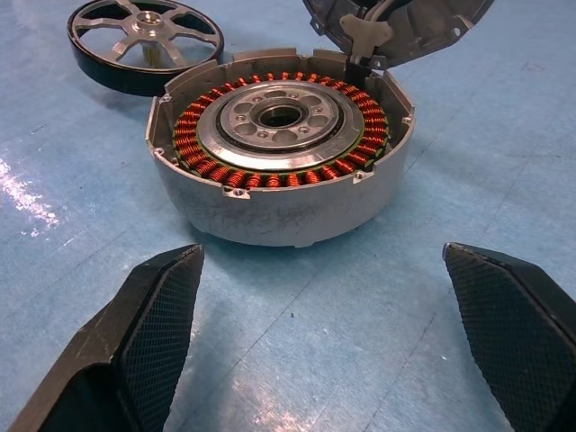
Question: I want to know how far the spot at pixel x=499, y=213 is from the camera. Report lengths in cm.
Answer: Somewhere near 13.5 cm.

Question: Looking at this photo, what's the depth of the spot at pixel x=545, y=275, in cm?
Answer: 7.2 cm, roughly.

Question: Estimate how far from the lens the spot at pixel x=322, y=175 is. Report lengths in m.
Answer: That's 0.116 m.

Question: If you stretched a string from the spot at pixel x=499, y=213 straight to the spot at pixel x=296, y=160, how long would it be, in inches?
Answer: Estimated: 3.2 in.

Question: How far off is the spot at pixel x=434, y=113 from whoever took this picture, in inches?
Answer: Depth: 7.1 in.

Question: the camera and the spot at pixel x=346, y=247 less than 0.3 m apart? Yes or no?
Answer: Yes.

